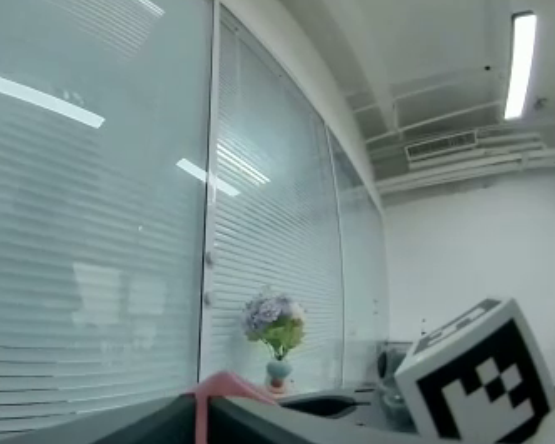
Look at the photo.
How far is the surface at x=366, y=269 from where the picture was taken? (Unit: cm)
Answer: Approximately 219.1 cm.
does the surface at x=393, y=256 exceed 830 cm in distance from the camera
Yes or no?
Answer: No.
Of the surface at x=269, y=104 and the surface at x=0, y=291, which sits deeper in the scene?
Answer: The surface at x=269, y=104.
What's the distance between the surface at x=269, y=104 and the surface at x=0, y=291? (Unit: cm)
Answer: Approximately 116.1 cm.
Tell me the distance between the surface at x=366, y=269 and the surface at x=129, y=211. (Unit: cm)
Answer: Approximately 209.8 cm.
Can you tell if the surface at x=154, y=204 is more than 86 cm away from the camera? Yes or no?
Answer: No.
